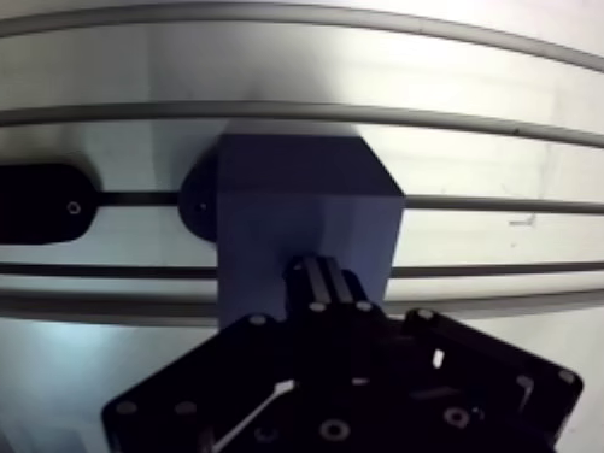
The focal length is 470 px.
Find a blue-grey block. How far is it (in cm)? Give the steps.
Location: (309, 190)
Edge pixels: (217, 230), (398, 230)
Size in pixels = 398 − 217 = 181 px
True size ≈ 7.3 cm
Distance from the camera = focal length × true size / size in pixels = 470 × 7.3 / 181 = 19.0 cm
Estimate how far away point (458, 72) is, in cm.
21.4
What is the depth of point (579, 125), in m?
0.225
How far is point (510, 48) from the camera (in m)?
0.207
